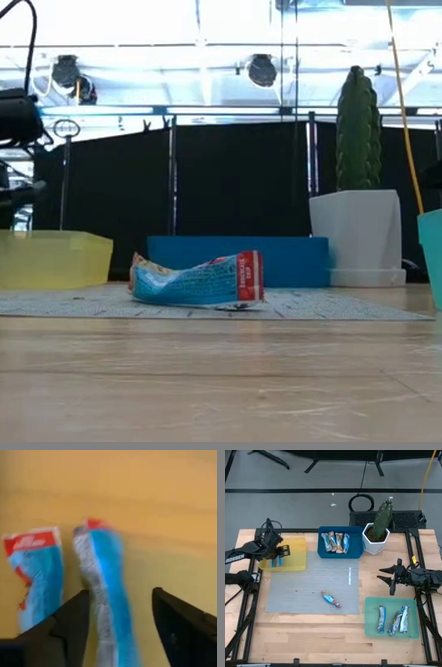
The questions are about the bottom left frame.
how much to nudge the hand left or right for the blue granola bar at pixel [106, 583]
I need it in cm. Reply in plain English. The lateral shift required before the jaws line up with the blue granola bar at pixel [106, 583] is 0.7 centimetres left.
